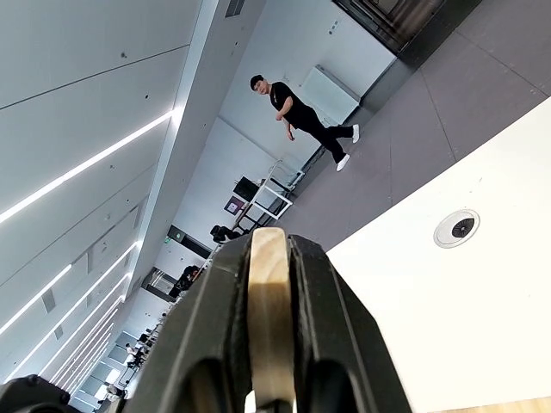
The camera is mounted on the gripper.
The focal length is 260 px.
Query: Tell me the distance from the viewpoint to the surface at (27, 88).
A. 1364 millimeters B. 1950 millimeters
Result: B
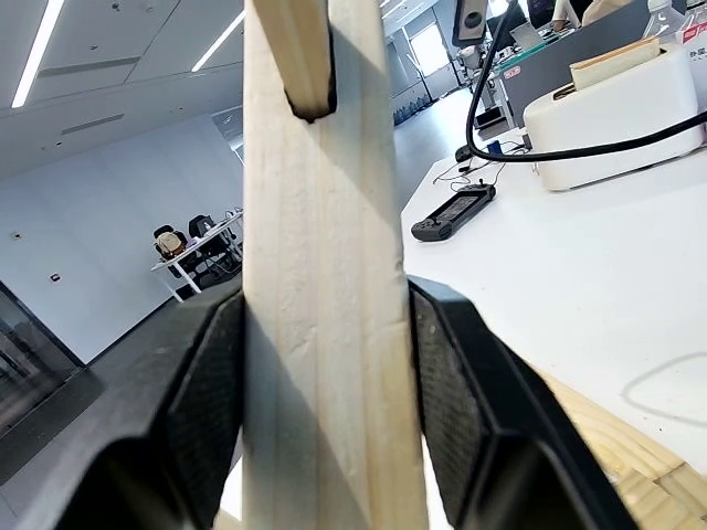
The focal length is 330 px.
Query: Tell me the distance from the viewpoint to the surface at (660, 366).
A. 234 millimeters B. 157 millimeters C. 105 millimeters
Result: A
